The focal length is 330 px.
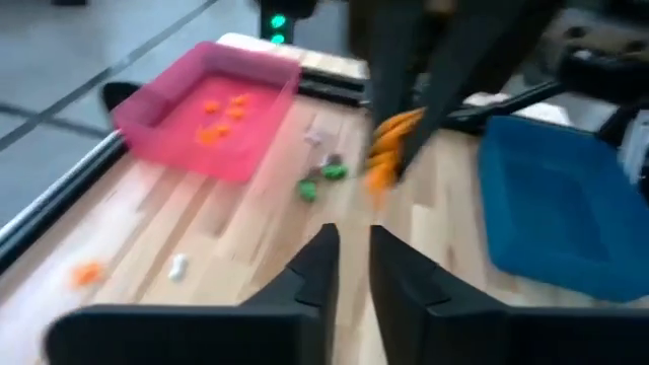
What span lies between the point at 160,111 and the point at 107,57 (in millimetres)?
2265

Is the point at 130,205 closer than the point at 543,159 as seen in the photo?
Yes

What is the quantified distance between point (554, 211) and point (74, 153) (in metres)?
1.924

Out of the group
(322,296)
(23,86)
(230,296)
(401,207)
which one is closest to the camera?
(322,296)

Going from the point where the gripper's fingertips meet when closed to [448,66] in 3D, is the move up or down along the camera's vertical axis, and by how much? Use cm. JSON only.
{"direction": "up", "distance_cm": 5.7}

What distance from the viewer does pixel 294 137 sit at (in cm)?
52.8

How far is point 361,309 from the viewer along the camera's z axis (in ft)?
1.144

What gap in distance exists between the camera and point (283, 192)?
1.467ft

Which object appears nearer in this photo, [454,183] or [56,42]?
[454,183]

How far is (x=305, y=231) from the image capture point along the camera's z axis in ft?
1.336

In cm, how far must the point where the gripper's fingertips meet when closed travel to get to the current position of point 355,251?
29.5

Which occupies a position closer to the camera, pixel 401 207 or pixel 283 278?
pixel 283 278

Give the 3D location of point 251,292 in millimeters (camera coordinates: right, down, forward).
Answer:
(-79, 113, 346)

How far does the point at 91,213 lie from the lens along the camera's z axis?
1.261 feet

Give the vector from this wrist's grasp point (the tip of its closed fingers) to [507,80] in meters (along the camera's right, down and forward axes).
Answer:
(0.063, -0.061, 0.021)

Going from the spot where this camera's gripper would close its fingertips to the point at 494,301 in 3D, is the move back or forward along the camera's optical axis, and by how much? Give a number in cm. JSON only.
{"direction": "back", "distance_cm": 4.8}

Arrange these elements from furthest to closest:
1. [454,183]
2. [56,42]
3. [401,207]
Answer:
[56,42] > [454,183] > [401,207]

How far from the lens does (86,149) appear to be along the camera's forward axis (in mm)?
1609

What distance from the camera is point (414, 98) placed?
0.108m

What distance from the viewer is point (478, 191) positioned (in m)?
0.495

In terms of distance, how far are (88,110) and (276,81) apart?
1761mm

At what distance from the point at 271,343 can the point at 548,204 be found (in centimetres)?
57.3

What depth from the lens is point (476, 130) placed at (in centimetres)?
58.9

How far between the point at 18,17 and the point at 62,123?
148.4 centimetres

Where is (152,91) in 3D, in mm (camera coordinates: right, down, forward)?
(-257, -138, 482)

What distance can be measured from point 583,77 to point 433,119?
98 mm

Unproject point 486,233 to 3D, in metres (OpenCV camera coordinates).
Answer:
(0.215, 0.065, 0.440)
